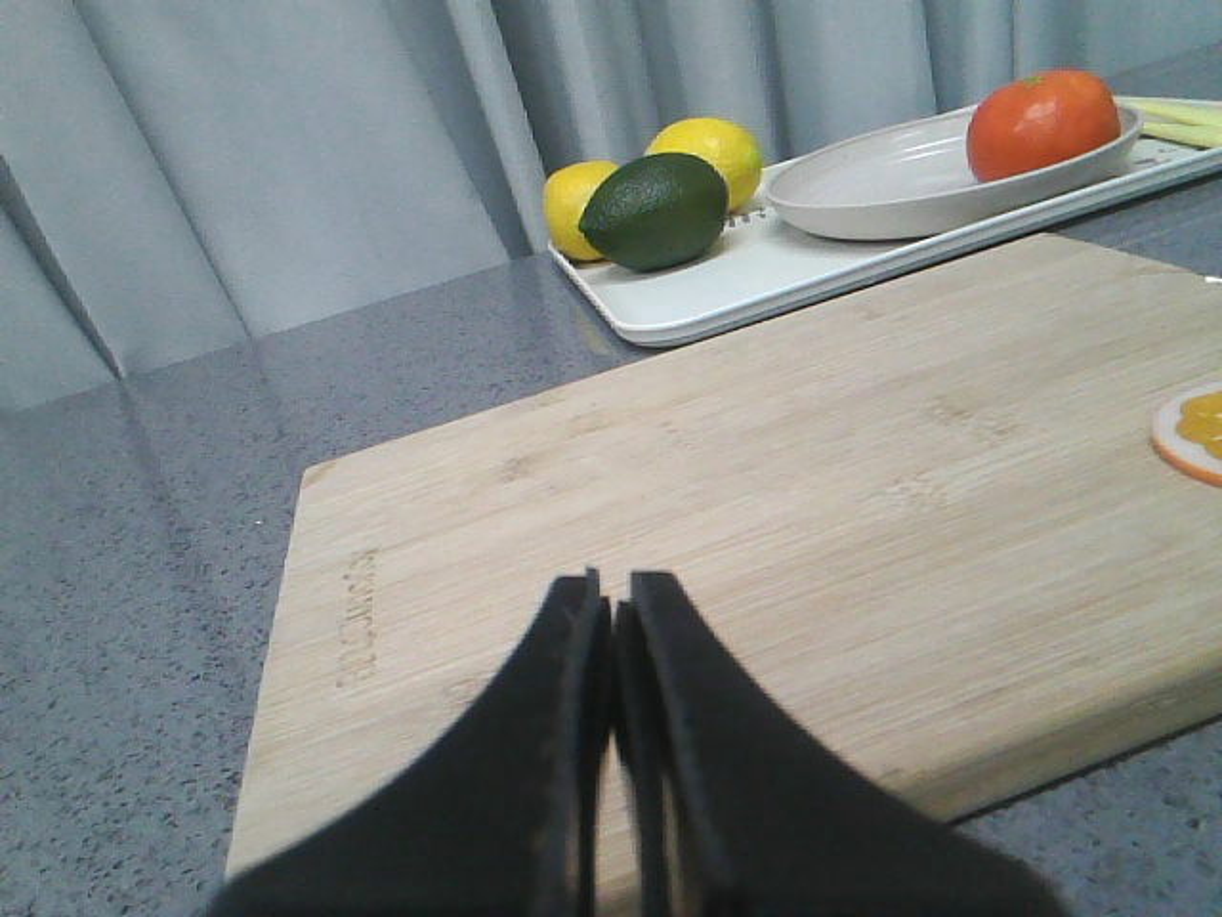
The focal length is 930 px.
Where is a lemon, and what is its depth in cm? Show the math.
Position in the image: (569, 186)
Edge pixels: (568, 254), (582, 162)
Size in pixels = sqrt((582 - 568)**2 + (254 - 162)**2) = 93 px
Real size ~ 5.9 cm
Depth = focal length * real size / size in pixels = 930 * 5.9 / 93 = 59.0 cm
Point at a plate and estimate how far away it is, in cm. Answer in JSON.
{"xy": [892, 182], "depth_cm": 60.1}
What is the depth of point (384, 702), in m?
0.225
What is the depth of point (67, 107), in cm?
58.0
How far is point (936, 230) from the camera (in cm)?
46.7
